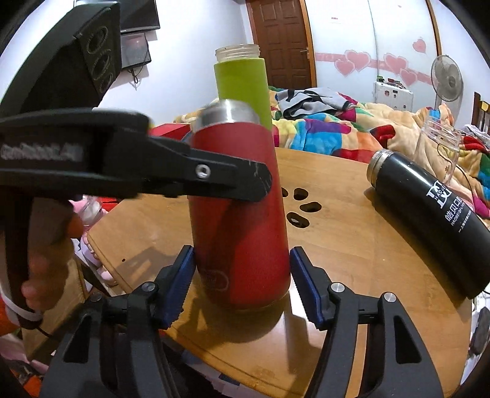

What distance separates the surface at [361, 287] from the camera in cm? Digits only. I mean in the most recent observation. 12.2
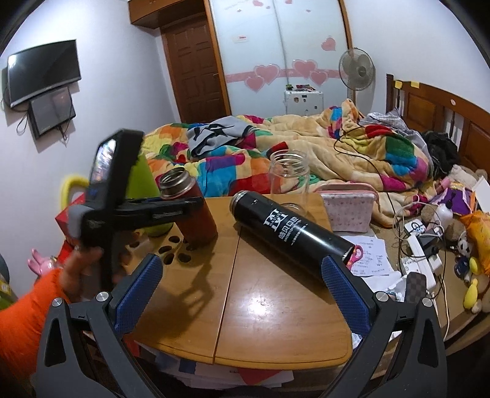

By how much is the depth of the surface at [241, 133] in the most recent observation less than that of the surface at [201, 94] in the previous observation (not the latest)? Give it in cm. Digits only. 82.6
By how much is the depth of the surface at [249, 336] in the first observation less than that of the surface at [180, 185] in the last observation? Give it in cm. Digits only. 13.9
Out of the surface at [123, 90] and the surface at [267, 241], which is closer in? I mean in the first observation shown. surface at [267, 241]
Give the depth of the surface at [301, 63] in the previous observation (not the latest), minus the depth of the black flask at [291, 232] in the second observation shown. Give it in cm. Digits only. 172.6
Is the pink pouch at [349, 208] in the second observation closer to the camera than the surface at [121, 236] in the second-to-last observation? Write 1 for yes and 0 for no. 0
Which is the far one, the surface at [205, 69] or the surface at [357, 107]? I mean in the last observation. surface at [205, 69]
